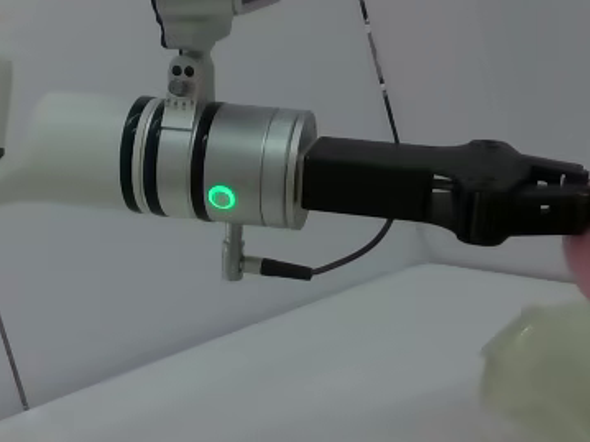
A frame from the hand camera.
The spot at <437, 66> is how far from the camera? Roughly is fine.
The depth is 86 cm.

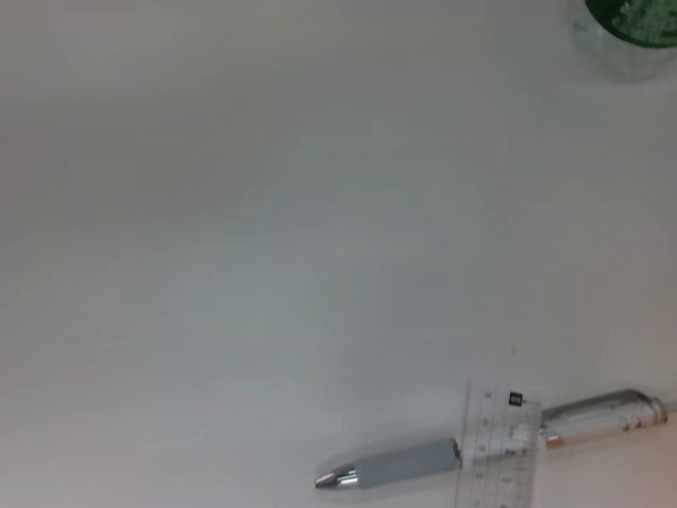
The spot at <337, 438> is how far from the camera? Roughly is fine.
The depth is 25 cm.

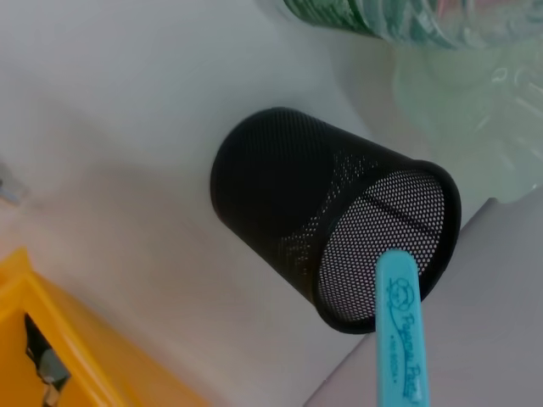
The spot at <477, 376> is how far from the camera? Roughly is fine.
The depth is 35 cm.

